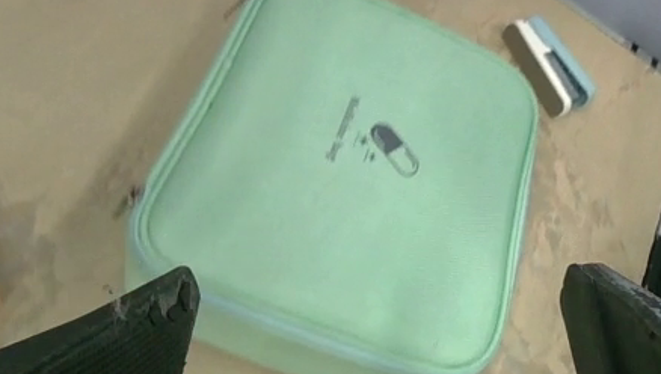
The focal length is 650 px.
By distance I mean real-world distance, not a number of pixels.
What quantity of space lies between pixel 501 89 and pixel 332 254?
19.1 cm

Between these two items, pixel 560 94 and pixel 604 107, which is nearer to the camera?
pixel 560 94

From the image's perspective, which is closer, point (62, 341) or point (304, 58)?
point (62, 341)

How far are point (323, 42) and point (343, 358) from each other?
0.672 feet

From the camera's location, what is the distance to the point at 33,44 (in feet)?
1.61

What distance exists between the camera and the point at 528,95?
1.560 feet

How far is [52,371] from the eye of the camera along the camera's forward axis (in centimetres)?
9.8

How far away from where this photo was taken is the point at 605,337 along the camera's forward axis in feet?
0.41

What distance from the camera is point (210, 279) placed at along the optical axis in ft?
1.16

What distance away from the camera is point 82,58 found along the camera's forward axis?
1.630 feet

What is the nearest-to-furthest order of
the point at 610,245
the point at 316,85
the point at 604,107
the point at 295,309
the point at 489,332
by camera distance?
the point at 295,309 → the point at 489,332 → the point at 316,85 → the point at 610,245 → the point at 604,107

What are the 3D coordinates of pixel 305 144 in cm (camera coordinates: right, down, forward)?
(-1.4, -2.6, 40.0)

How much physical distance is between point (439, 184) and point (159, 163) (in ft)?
0.55

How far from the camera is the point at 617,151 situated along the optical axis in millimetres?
612

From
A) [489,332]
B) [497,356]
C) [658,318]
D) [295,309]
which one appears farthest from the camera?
[497,356]

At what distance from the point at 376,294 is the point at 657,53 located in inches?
21.84

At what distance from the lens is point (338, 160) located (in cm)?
40.0

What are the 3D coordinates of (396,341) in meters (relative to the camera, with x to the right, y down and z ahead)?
(0.038, 0.088, 0.368)

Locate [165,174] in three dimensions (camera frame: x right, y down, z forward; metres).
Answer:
(-0.090, -0.007, 0.379)

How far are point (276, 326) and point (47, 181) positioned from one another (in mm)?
200

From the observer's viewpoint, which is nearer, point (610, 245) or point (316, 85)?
point (316, 85)

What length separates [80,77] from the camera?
0.49 meters

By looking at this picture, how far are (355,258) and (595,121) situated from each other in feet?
1.20
